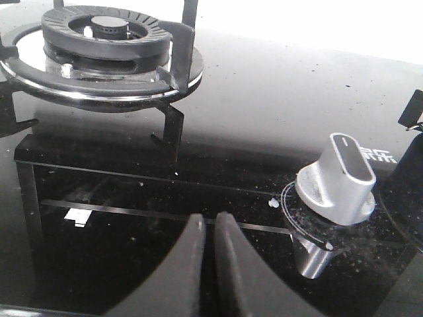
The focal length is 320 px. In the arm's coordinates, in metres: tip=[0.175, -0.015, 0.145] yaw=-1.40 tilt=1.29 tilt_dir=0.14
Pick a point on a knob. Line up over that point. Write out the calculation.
Knob: pixel (337, 179)
Going straight down, the gripper lands at: (197, 289)
Error right in the picture ≈ 0.064 m
Error up in the picture ≈ 0.047 m
Picture right, in the arm's axes = (cos(yaw), sin(yaw)) = (cos(-1.40), sin(-1.40)) = (0.170, -0.985)
Picture up, in the arm's axes = (-sin(yaw), cos(yaw)) = (0.985, 0.170)
Move = error right × picture right + error up × picture up = 0.064 × (0.170, -0.985) + 0.047 × (0.985, 0.170) = (0.057, -0.055) m
Goal = tip + move = (0.175, -0.015) + (0.057, -0.055) = (0.232, -0.070) m
Distance to move = √(0.057² + (-0.055)²) = 0.079 m
Lined up already (within 0.02 m)? 0.079 ≥ 0.02, so no
